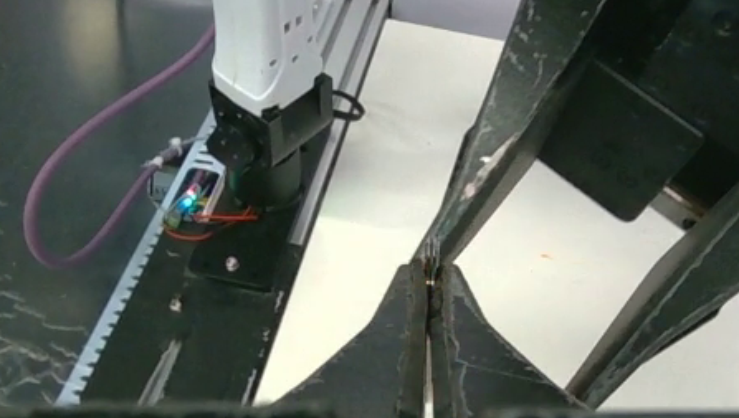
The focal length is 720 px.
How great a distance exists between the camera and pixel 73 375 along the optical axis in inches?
21.16

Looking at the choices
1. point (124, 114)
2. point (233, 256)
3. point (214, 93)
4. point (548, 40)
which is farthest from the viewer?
point (124, 114)

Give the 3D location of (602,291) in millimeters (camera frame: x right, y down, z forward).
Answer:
(199, 71, 595)

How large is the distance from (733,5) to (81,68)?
0.693m

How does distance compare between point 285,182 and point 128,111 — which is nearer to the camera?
point 285,182

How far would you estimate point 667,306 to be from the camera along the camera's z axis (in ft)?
0.542

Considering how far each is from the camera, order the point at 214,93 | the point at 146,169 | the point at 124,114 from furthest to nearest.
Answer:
1. the point at 124,114
2. the point at 146,169
3. the point at 214,93

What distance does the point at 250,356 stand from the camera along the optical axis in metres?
0.551

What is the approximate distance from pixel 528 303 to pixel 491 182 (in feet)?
1.409

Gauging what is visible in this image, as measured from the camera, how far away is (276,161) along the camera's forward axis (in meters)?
0.544

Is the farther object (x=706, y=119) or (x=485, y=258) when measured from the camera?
(x=485, y=258)

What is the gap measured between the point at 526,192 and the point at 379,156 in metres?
0.143

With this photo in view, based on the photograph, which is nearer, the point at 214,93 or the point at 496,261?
the point at 214,93

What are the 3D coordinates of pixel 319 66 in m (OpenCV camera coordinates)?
(-0.036, -0.106, 0.535)

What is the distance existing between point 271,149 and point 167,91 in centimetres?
24.6

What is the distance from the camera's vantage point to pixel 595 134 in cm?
20.4

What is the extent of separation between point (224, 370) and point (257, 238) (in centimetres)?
11.6

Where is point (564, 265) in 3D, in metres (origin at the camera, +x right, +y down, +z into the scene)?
(0.171, 0.049, 0.611)

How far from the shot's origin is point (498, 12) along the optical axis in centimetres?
81.8

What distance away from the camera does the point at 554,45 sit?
166 millimetres

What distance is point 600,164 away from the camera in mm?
209

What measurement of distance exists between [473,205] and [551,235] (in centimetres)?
47.1

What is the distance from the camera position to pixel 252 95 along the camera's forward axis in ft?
1.635
